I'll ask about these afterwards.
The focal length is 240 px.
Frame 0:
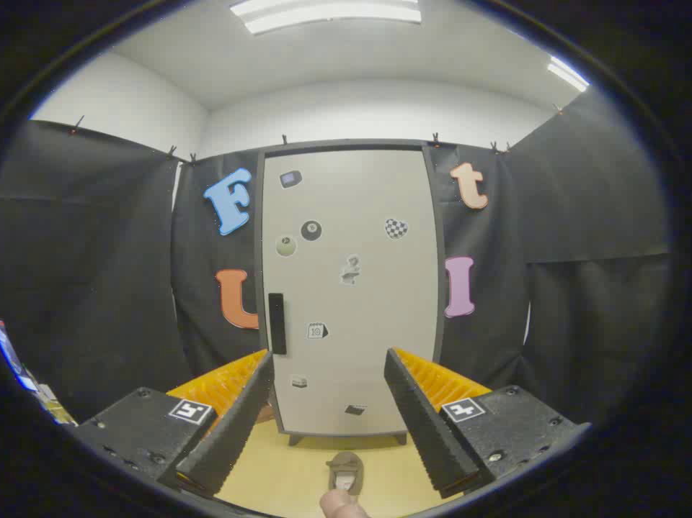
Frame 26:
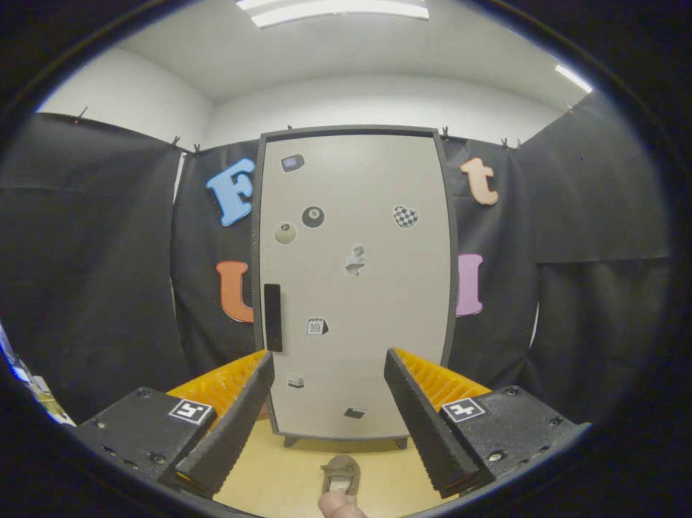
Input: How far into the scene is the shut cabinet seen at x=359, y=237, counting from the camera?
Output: Around 0.406 metres
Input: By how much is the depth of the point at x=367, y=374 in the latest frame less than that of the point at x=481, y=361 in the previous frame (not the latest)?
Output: 0.506 metres
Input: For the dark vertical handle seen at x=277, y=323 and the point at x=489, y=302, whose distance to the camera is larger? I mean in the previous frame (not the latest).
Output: The point at x=489, y=302
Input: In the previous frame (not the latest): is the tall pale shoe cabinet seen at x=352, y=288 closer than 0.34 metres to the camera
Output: No
